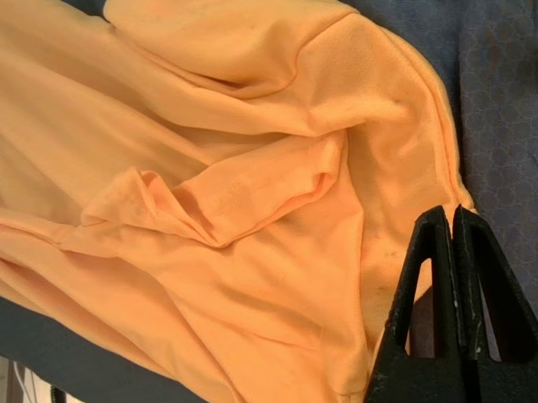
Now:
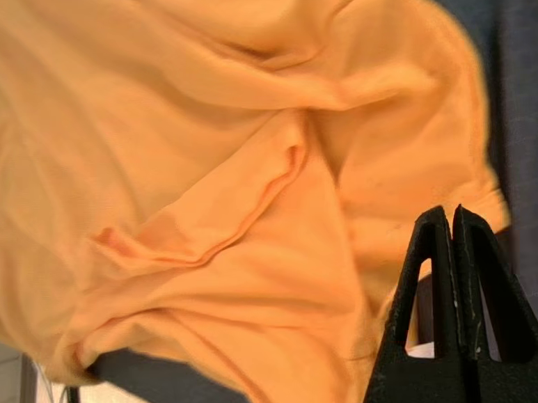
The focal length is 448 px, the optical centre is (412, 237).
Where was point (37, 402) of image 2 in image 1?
out of view
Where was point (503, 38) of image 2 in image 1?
[462, 74]
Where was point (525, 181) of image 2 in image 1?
[483, 210]
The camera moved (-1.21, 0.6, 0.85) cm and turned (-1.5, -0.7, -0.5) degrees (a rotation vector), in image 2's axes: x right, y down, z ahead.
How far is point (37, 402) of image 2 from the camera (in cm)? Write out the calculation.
In image 1: out of view, so can't triangulate
Estimated depth ~ 132.6 cm
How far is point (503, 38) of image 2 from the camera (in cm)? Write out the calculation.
In image 1: (462, 74)
Lens distortion: small
With the camera's turn undone = (462, 74) rotated by (1.5, 0.7, 0.5) degrees = (470, 61)
Disparity in x = 470 - 503 = -33 px
Pixels from centre = 470 - 412 = 58 px
Depth = (focal length * move right - pixels from centre * move ahead) / disparity = (448 * (-1.21) - 58 * 0.85) / (-33) = (-542.08 - 49.3) / (-33) = -591.38 / (-33) = 17.9 cm
